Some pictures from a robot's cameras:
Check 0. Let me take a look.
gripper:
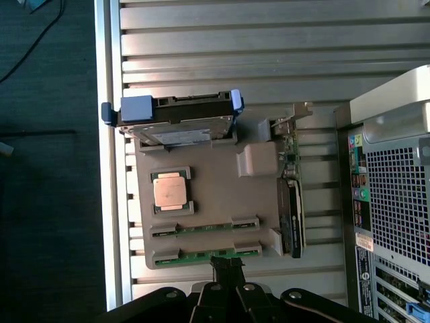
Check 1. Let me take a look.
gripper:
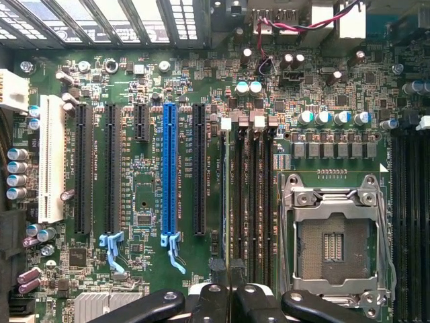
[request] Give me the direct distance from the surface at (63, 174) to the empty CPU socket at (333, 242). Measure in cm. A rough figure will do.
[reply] 20 cm
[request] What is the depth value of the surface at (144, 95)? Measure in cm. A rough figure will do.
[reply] 19 cm
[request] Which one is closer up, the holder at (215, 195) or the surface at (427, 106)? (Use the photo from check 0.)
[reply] the surface at (427, 106)
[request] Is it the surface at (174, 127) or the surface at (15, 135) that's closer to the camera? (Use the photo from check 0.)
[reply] the surface at (174, 127)
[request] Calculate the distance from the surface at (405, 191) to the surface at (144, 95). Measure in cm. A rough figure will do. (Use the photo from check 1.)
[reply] 20 cm
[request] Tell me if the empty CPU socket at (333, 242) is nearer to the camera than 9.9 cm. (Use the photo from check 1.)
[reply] no
